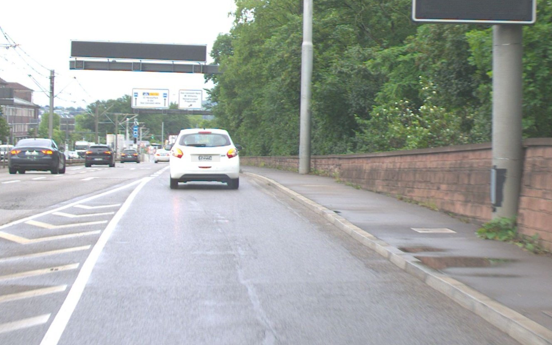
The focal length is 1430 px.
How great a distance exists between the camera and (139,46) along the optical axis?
263 feet

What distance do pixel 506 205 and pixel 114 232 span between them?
5.44m

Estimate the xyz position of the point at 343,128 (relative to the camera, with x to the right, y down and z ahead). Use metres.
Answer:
(2.26, -1.45, 47.78)

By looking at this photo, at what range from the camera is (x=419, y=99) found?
35.6m

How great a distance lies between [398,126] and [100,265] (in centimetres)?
2306

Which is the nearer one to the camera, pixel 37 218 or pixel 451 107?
pixel 37 218

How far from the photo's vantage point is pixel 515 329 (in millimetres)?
10441

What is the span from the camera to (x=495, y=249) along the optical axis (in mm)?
16501

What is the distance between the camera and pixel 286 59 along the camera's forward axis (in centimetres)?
5673

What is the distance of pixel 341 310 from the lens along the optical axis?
1185 centimetres

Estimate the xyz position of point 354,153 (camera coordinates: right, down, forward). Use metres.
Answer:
(2.19, -0.52, 39.92)

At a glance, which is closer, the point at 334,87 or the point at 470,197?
the point at 470,197

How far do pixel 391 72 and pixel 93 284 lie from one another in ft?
102

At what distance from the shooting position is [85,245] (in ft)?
57.6

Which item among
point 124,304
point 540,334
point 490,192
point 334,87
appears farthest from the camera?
point 334,87

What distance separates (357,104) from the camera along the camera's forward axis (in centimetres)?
4670

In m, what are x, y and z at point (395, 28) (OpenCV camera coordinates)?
(4.47, -5.36, 53.28)

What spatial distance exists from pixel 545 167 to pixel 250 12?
52.0 metres

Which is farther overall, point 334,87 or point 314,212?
point 334,87

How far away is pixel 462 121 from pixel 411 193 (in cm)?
672

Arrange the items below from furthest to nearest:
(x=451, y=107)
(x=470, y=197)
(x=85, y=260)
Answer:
(x=451, y=107), (x=470, y=197), (x=85, y=260)

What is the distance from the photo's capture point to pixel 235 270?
14875mm

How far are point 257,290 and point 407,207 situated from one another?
1051cm
